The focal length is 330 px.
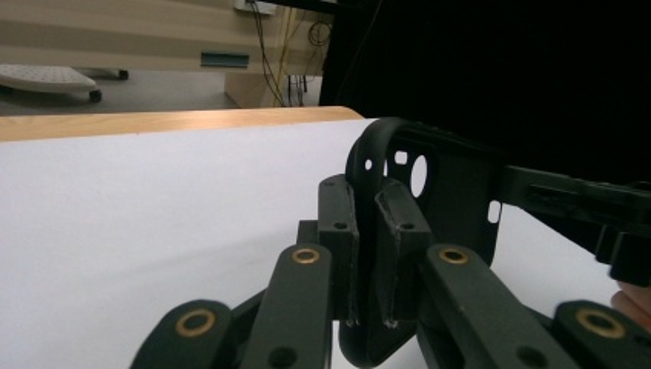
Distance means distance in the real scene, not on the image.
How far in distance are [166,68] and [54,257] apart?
51.16 inches

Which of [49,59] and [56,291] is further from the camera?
[49,59]

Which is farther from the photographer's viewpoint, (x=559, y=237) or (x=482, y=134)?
(x=482, y=134)

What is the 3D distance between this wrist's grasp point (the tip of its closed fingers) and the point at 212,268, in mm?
174

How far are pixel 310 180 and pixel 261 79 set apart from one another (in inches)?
57.58

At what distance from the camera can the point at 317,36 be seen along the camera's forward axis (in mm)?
1605

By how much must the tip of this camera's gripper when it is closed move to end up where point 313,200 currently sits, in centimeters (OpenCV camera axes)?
(-2.3, 1.0, 23.5)

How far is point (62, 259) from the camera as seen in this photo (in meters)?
0.225

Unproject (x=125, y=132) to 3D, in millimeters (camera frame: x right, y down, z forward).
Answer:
(-244, -62, 401)

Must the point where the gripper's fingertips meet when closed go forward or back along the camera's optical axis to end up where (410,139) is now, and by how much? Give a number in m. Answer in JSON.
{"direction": "forward", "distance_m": 0.018}

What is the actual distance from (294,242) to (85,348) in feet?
0.513

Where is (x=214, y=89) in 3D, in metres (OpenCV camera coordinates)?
(-0.695, -0.582, 2.055)

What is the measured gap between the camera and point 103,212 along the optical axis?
266mm

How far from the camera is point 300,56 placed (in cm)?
162.0

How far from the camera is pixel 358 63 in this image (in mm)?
1389

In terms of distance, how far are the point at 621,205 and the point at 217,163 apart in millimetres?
331

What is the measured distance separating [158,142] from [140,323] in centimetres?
22.1

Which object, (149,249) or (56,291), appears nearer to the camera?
(56,291)

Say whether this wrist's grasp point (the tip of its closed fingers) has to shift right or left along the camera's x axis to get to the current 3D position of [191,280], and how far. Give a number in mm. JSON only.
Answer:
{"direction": "left", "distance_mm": 106}

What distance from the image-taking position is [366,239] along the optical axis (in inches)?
3.87

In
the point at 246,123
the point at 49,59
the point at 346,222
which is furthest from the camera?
the point at 49,59

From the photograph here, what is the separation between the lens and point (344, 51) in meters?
1.377

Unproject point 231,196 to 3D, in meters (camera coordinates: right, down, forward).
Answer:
(-0.092, 0.011, 0.321)

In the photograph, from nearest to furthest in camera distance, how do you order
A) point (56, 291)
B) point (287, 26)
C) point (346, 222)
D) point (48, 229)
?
point (346, 222)
point (56, 291)
point (48, 229)
point (287, 26)

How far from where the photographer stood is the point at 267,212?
315mm

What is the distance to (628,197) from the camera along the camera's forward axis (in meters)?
0.166

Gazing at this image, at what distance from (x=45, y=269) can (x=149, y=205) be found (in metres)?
0.085
